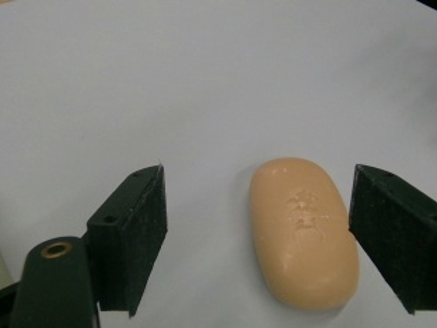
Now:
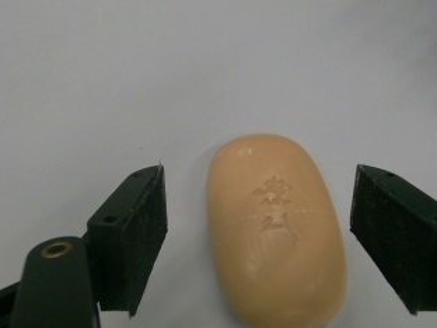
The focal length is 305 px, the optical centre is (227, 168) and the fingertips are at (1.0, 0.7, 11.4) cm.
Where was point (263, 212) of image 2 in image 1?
[296, 216]
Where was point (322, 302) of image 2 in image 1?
[342, 285]
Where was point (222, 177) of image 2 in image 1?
[262, 189]
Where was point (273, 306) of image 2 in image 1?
[305, 286]
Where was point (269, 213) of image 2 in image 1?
[301, 217]
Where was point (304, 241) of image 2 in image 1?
[328, 239]
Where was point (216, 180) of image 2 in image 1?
[258, 191]
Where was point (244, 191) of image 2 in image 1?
[281, 200]
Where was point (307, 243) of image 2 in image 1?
[330, 240]
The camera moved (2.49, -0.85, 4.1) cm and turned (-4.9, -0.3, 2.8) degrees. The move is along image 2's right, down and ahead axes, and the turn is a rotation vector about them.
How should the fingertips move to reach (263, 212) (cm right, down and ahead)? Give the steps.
In image 1: (296, 216)
Lens distortion: small
Without the rotation = (296, 216) rotated by (4.9, 0.3, -2.8) degrees = (299, 186)
Shift in x = 299 − 263 = 36 px
Pixels from centre = 299 − 227 = 72 px
Depth = (focal length × move right − pixels from centre × move ahead) / shift = (305 × 2.49 − 72 × 4.1) / 36 = (759.45 − 295.2) / 36 = 464.25 / 36 = 12.9 cm
Right of the camera = (x − centre x) × depth / focal length = (263 − 227) × 12.9 / 305 = 1.5 cm
Down from the camera = (y − centre y) × depth / focal length = (212 − 168) × 12.9 / 305 = 1.9 cm
From the fingertips = (right, down, depth) − fingertips = (1.5, 1.9, 12.9) − (1.0, 0.7, 11.4) = (0.5, 1.2, 1.5) cm
Is that point where the fingertips would close? maybe
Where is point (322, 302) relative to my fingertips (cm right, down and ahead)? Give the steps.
In image 1: (342, 285)
Lens distortion: small
Without the rotation = (342, 285) rotated by (4.9, 0.3, -2.8) degrees = (345, 251)
Shift in y = 251 − 302 = -51 px
Pixels from centre = 251 − 168 = 83 px
Depth = (focal length × move down − pixels from centre × move ahead) / shift = (305 × (-0.85) − 83 × 4.1) / (-51) = (-259.25 − 340.3) / (-51) = -599.55 / (-51) = 11.8 cm
Right of the camera = (x − centre x) × depth / focal length = (322 − 227) × 11.8 / 305 = 3.7 cm
Down from the camera = (y − centre y) × depth / focal length = (302 − 168) × 11.8 / 305 = 5.2 cm
From the fingertips = (right, down, depth) − fingertips = (3.7, 5.2, 11.8) − (1.0, 0.7, 11.4) = (2.7, 4.5, 0.4) cm
Is that point where the fingertips would close? no
